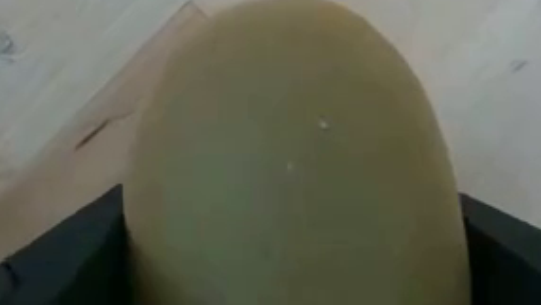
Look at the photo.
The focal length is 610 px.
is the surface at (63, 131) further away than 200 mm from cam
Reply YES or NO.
NO
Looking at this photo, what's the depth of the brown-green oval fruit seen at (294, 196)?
Somewhere near 78 mm.
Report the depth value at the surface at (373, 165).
Somewhere near 80 mm.
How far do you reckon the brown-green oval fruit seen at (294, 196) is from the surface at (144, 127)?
My estimate is 26 mm.
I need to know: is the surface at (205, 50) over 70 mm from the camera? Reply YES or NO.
YES
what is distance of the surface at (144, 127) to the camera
The surface at (144, 127) sits about 89 mm away.
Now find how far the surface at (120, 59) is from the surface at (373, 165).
The distance is about 60 mm.
